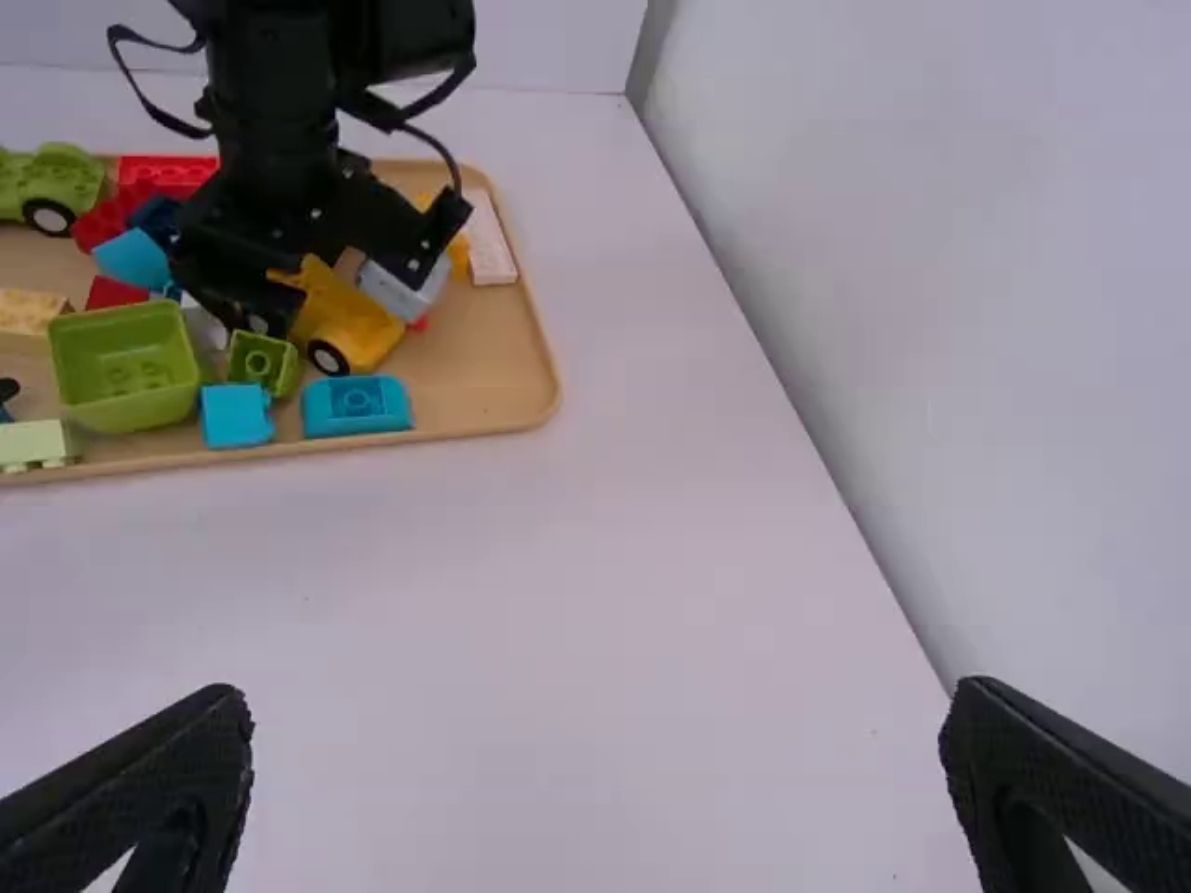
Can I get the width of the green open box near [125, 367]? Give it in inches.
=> 2.8 inches
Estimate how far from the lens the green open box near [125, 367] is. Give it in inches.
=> 16.0 inches
